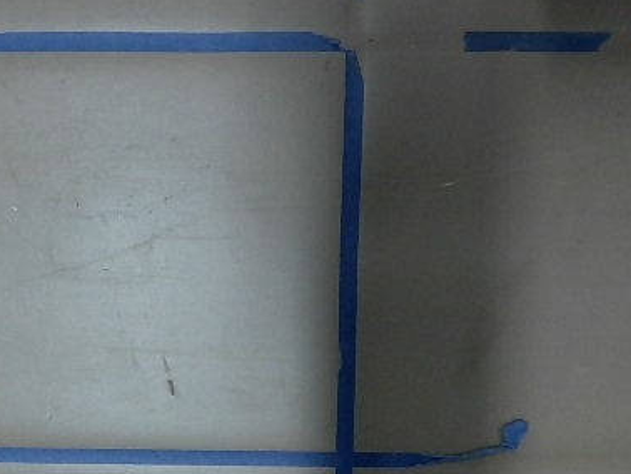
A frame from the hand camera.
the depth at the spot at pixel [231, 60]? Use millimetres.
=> approx. 408 millimetres
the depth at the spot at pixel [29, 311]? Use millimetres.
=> approx. 433 millimetres
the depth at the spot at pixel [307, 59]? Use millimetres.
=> approx. 410 millimetres
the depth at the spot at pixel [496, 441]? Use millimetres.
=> approx. 459 millimetres
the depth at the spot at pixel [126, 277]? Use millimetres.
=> approx. 431 millimetres
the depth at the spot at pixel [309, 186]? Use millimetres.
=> approx. 424 millimetres
